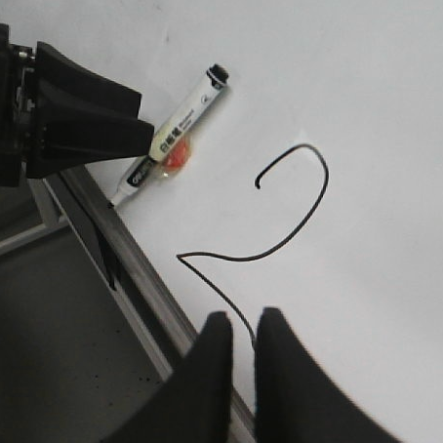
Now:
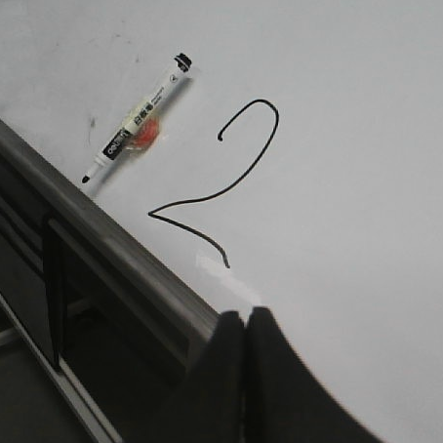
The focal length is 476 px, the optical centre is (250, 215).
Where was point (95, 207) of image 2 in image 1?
[125, 231]
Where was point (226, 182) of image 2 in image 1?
[262, 246]
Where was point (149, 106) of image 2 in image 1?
[177, 132]
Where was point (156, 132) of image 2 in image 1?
[186, 155]
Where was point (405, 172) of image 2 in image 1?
out of view
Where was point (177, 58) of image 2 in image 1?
[209, 72]
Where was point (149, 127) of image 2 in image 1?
[178, 152]
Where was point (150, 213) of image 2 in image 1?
[179, 256]
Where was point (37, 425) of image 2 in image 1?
[107, 302]
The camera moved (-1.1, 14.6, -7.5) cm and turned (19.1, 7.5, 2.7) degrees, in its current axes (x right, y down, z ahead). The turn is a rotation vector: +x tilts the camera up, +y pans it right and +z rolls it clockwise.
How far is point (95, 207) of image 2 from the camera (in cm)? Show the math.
Match in image 1: (125, 231)
Lens distortion: small
With the camera's turn undone = (125, 231) rotated by (-19.1, -7.5, -2.7) degrees = (48, 411)
Parallax in y = 411 - 207 = 204 px
Pixels from centre = 411 - 215 = 196 px
Depth = (focal length × move down - pixels from centre × move ahead) / parallax = (476 × 14.6 - 196 × (-7.5)) / 204 = (6949.6 - (-1470)) / 204 = 8419.6 / 204 = 41.3 cm
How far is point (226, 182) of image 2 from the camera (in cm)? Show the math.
Match in image 1: (262, 246)
Lens distortion: small
With the camera's turn undone = (262, 246) rotated by (-19.1, -7.5, -2.7) degrees = (203, 417)
Parallax in y = 417 - 182 = 235 px
Pixels from centre = 417 - 215 = 202 px
Depth = (focal length × move down - pixels from centre × move ahead) / parallax = (476 × 14.6 - 202 × (-7.5)) / 235 = (6949.6 - (-1515)) / 235 = 8464.6 / 235 = 36.0 cm
